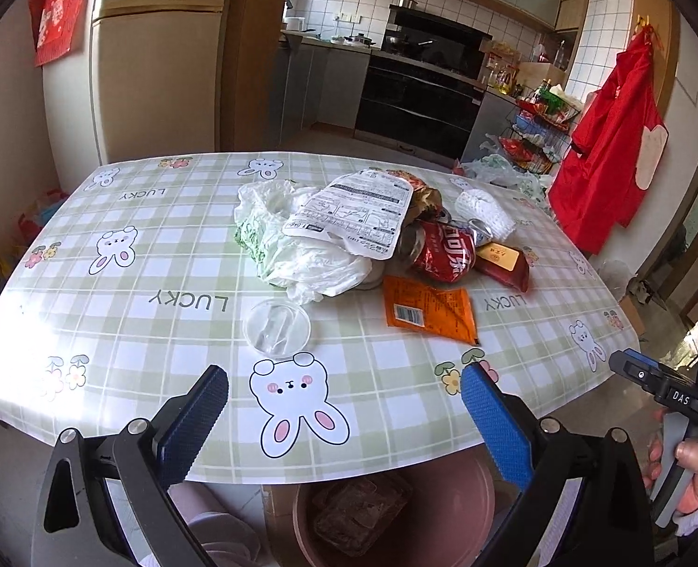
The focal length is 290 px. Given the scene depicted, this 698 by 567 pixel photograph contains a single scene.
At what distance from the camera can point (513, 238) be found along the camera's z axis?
0.526 meters

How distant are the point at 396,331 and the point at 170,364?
0.771 feet

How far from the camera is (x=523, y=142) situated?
1.453 meters

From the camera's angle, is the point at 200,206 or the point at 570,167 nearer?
the point at 200,206

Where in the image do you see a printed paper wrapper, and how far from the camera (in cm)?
(357, 210), 30.9 cm

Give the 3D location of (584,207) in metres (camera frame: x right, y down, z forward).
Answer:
(0.850, -0.272, 0.755)

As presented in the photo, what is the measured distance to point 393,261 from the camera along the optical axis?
0.387 m

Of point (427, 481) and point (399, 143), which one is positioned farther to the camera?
point (399, 143)

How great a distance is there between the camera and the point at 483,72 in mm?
1830

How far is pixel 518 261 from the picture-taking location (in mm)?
395

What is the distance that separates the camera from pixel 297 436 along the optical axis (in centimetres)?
21.3

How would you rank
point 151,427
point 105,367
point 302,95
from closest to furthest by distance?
point 151,427 < point 105,367 < point 302,95

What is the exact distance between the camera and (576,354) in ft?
1.102

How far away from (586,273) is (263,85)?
130.2 centimetres

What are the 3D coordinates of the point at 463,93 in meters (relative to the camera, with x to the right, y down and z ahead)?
(0.890, -1.447, 1.735)

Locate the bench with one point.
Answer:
[109,299]

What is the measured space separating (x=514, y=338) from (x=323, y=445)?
0.910 ft

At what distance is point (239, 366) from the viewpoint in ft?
0.802

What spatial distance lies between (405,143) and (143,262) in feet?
7.530

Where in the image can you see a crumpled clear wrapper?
[357,514]
